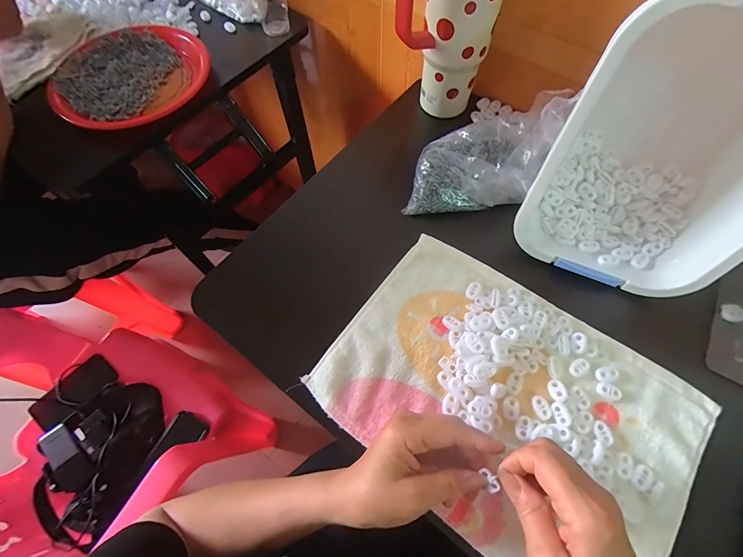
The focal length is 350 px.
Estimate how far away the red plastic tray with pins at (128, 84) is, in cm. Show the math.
Edge pixels: (49, 105), (208, 52)
Real size ≈ 26.2 cm
Size in pixels = √((208 - 49)² + (105 - 52)²) = 168 px
Distance from the camera = focal length · real size / size in pixels = 350 · 26.2 / 168 = 54.6 cm
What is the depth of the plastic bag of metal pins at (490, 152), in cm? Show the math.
Edge pixels: (402, 212), (580, 92)
Real size ≈ 24.7 cm
Size in pixels = √((580 - 402)² + (212 - 92)²) = 215 px
Distance from the camera = focal length · real size / size in pixels = 350 · 24.7 / 215 = 40.2 cm
